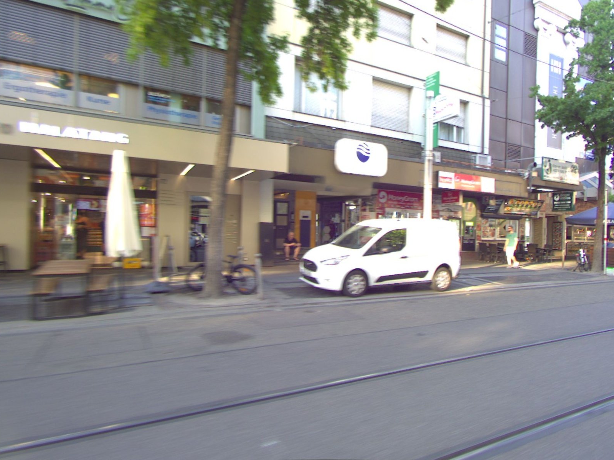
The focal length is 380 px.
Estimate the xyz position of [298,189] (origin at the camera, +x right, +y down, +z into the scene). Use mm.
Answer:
(-362, -1720, 16794)

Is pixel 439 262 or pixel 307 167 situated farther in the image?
pixel 307 167

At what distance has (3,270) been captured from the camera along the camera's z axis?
400 inches

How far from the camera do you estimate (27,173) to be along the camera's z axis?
11055 millimetres

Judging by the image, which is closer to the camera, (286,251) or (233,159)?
(233,159)

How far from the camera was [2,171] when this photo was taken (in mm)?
10188

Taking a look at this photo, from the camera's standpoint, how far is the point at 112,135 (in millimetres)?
8983

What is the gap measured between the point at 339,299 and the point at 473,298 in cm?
305

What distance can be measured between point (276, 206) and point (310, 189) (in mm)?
1715

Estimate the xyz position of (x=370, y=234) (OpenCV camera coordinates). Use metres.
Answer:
(1.83, 0.12, 10.74)

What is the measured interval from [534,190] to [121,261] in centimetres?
1971

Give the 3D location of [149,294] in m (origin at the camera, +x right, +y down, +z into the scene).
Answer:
(-3.24, 1.27, 8.01)

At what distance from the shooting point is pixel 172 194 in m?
11.9

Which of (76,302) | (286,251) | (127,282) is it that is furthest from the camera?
(286,251)

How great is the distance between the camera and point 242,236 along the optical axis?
12875 mm

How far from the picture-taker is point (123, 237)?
24.5 ft

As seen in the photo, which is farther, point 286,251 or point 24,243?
point 286,251

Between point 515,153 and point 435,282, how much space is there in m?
13.0

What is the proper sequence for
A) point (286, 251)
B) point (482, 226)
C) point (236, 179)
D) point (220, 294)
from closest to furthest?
point (220, 294), point (236, 179), point (286, 251), point (482, 226)

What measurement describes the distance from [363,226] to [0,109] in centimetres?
814

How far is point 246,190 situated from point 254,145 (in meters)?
2.75

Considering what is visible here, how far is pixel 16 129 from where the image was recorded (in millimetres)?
8248

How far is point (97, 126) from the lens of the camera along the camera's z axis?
29.1 ft
